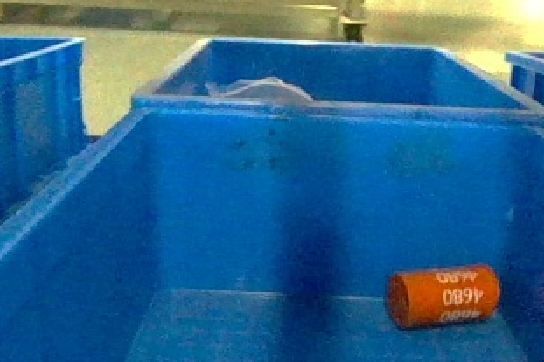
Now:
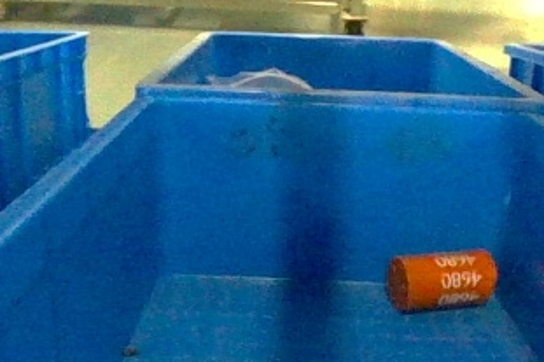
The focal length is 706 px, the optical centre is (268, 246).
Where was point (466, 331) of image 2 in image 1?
[467, 349]
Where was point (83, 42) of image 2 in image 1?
[79, 48]
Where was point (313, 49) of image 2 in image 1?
[312, 57]
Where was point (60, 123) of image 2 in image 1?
[56, 130]
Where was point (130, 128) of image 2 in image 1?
[124, 143]
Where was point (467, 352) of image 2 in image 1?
out of view
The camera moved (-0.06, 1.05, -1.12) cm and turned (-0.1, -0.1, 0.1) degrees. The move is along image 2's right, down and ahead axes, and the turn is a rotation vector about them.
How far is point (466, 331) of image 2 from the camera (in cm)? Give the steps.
In image 1: (467, 349)
Lens distortion: small
Corrected for the turn = (467, 349) rotated by (0.1, 0.1, -0.1) degrees = (468, 347)
Disparity in y = 347 - 331 = 16 px
Pixels from centre = 347 - 246 = 101 px
Depth = (focal length * move down - pixels from centre * move ahead) / disparity = (706 * 1.05 - 101 * (-1.12)) / 16 = (741.3 - (-113.12)) / 16 = 854.42 / 16 = 53.4 cm
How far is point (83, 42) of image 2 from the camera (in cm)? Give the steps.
In image 1: (79, 48)
Lens distortion: small
Corrected for the turn = (79, 48) rotated by (0.1, 0.1, -0.1) degrees = (80, 47)
Disparity in y = 47 - 42 = 5 px, too small to triangulate
Depth ~ 98.1 cm
